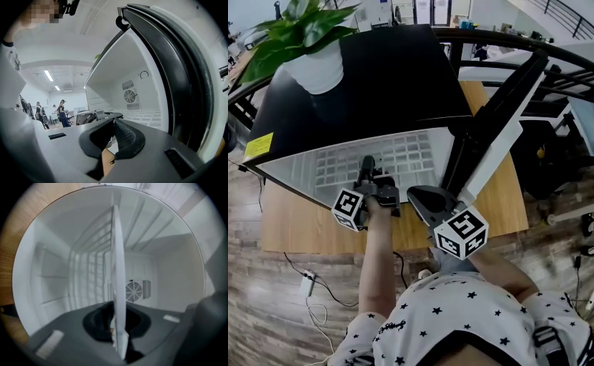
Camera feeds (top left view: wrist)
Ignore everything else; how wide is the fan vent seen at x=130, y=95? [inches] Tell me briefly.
To grasp the fan vent seen at x=130, y=95, the gripper must open about 3 inches.
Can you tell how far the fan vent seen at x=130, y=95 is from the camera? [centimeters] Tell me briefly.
The z-distance from the camera to the fan vent seen at x=130, y=95 is 32 centimeters.
